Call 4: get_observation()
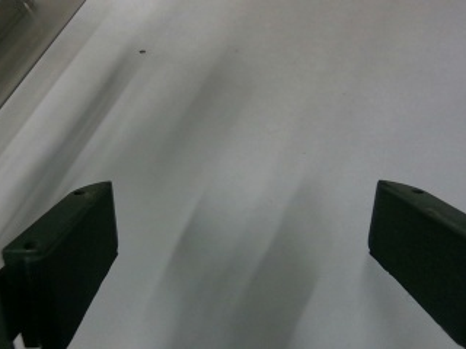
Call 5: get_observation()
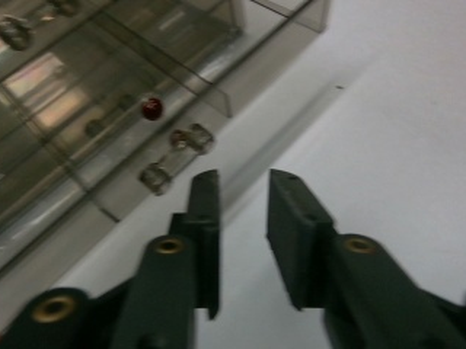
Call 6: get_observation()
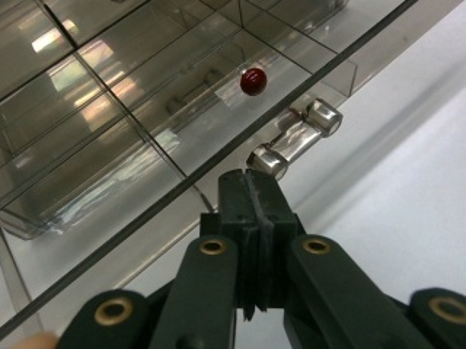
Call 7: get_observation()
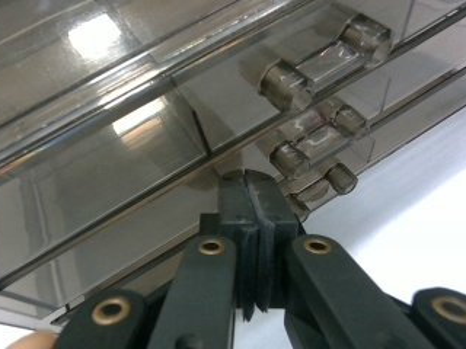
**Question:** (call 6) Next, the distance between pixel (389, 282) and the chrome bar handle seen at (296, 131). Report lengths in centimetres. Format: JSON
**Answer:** {"result_cm": 7.1}

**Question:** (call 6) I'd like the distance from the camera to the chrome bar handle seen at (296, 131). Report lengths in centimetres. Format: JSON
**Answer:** {"result_cm": 10.5}

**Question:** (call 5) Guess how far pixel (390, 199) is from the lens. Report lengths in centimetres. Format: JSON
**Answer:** {"result_cm": 16.1}

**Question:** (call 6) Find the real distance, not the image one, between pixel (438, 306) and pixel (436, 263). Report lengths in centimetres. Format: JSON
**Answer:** {"result_cm": 8.0}

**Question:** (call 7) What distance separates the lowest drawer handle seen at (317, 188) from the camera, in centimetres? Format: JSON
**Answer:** {"result_cm": 14.2}

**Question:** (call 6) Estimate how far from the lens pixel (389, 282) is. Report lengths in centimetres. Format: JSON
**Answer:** {"result_cm": 12.4}

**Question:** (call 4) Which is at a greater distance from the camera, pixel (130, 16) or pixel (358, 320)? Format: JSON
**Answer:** {"result": "pixel (130, 16)"}

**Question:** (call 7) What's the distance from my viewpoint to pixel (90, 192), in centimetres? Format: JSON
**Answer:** {"result_cm": 7.9}

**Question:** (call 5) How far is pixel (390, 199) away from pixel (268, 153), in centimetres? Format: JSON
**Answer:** {"result_cm": 6.7}

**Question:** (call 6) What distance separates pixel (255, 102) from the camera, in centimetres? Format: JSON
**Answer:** {"result_cm": 18.4}

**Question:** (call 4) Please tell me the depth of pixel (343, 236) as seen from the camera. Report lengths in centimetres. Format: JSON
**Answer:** {"result_cm": 13.2}

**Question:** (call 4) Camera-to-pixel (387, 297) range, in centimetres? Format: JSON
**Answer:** {"result_cm": 12.2}

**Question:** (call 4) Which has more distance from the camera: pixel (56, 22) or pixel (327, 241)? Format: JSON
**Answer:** {"result": "pixel (56, 22)"}

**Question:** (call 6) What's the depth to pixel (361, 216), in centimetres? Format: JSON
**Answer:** {"result_cm": 13.9}

